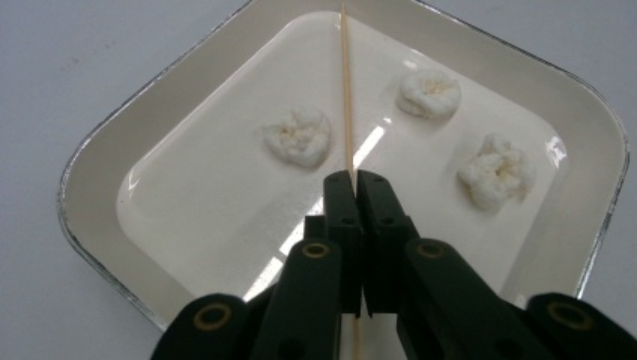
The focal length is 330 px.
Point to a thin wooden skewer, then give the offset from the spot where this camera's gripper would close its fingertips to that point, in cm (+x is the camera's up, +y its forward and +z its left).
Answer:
(346,90), offset (4.5, 2.4, -0.2)

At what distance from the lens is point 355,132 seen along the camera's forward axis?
0.130 metres

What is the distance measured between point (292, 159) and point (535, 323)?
0.277 ft

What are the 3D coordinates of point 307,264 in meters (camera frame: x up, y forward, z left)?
(-0.017, 0.064, 0.002)

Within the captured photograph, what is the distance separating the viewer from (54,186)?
12.0 cm

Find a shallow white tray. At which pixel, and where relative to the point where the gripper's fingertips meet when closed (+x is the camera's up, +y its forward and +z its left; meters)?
(96,141), offset (0.020, -0.006, 0.083)

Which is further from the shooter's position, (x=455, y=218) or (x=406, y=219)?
(x=455, y=218)

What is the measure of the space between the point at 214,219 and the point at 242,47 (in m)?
0.075

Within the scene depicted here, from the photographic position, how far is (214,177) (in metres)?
0.121

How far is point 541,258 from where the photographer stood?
109mm

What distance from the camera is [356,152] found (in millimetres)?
126

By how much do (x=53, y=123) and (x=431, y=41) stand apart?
6.36 inches

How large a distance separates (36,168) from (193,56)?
7.4cm

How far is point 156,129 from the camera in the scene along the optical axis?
0.404 ft

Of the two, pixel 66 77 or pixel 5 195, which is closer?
pixel 5 195

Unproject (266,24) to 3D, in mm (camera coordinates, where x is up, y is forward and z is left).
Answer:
(69, 143, 23)

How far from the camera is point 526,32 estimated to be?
0.157 m

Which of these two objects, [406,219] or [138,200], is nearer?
[406,219]

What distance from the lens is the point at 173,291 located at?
0.101m
